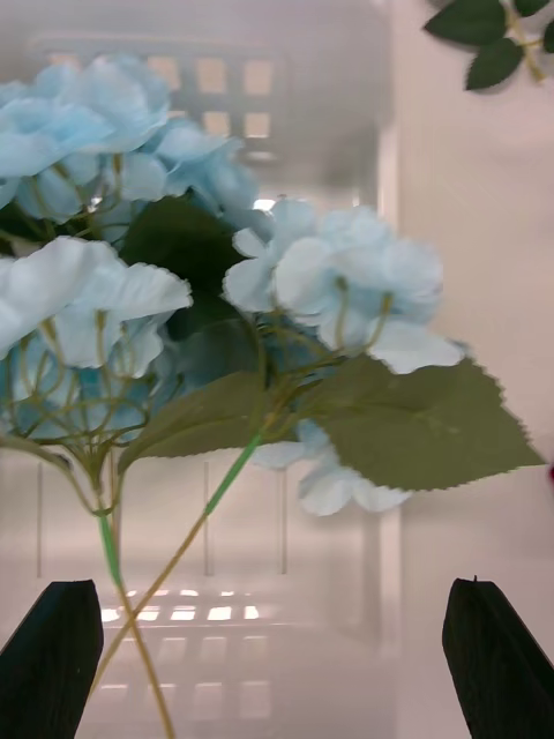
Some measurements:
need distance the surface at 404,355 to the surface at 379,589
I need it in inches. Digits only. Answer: 6.3
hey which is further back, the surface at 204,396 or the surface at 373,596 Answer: surface at 373,596
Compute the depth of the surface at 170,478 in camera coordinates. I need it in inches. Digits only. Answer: 11.6
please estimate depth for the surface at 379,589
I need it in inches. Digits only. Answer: 10.8
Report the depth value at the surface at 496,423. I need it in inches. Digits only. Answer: 8.4
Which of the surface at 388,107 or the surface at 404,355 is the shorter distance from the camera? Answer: surface at 404,355
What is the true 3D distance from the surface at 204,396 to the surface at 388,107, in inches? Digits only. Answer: 8.0
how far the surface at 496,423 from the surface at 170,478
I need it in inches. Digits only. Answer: 7.7
